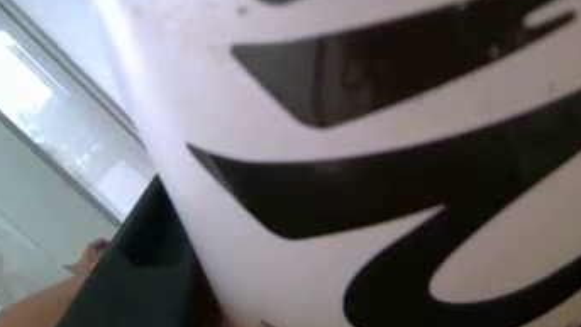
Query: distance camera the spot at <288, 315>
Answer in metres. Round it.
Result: It's about 0.07 metres away.
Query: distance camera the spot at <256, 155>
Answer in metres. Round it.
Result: It's about 0.05 metres away.
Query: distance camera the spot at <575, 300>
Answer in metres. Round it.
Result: It's about 0.07 metres away.
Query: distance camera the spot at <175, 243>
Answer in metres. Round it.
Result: It's about 0.09 metres away.
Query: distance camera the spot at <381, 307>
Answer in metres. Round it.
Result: It's about 0.06 metres away.
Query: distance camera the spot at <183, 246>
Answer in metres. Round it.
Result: It's about 0.09 metres away.
